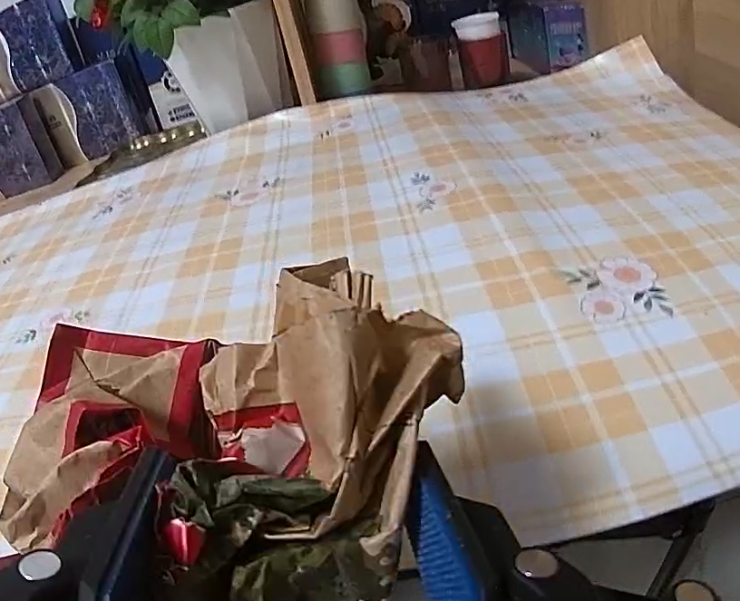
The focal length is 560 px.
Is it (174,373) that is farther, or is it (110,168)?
(110,168)

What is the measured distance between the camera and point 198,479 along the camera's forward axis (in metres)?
0.10

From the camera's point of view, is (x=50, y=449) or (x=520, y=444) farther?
(x=520, y=444)

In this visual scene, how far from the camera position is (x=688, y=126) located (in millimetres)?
495

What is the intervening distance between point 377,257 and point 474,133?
0.761 feet

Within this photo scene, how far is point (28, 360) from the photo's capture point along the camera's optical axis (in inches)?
13.77

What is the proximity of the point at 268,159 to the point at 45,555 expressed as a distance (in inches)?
22.07

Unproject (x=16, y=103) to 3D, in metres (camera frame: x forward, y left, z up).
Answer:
(0.760, 0.579, 0.342)

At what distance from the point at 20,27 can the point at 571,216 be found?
2.878ft

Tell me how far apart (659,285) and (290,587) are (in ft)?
0.95

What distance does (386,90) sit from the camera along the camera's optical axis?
730mm

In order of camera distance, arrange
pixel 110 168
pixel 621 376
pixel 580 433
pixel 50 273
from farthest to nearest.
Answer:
pixel 110 168 > pixel 50 273 > pixel 621 376 > pixel 580 433

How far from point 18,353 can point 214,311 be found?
164 mm

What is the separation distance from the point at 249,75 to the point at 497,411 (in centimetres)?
57.4

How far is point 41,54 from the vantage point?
0.75 m

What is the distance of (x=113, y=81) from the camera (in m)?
0.81

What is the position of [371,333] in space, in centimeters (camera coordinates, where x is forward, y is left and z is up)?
(11.6, 0.0, -0.7)

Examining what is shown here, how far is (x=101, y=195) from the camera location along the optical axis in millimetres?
619

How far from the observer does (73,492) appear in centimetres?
10.4

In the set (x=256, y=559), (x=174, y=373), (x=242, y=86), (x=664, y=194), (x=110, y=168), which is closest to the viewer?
(x=256, y=559)

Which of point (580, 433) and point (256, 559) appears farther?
point (580, 433)

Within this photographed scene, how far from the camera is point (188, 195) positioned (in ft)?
1.79

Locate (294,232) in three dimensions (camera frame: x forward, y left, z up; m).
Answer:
(0.430, 0.058, 0.053)
